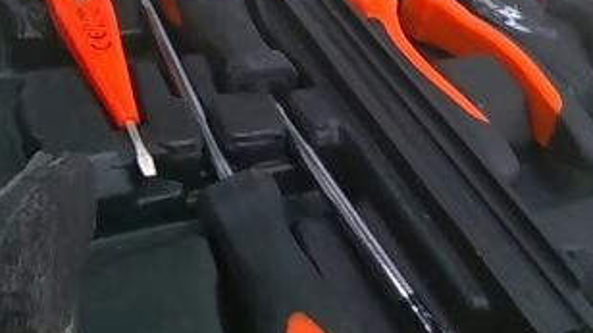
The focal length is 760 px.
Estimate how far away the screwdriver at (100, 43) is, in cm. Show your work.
Physical span ≈ 1.5 cm
Opposite edges: (74, 56), (119, 35)
Span in pixels = √((119 − 74)² + (56 − 35)²) = 50 px
Depth = focal length × physical span / span in pixels = 760 × 1.5 / 50 = 22.8 cm
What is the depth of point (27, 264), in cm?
7.3
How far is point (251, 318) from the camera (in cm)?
16.3
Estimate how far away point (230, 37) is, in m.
0.24
